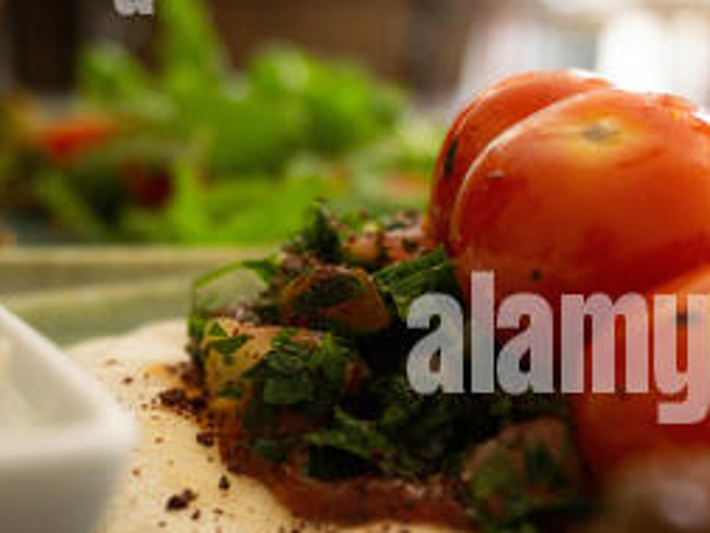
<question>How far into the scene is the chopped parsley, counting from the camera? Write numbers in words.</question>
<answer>two hundred thirty-five millimetres</answer>
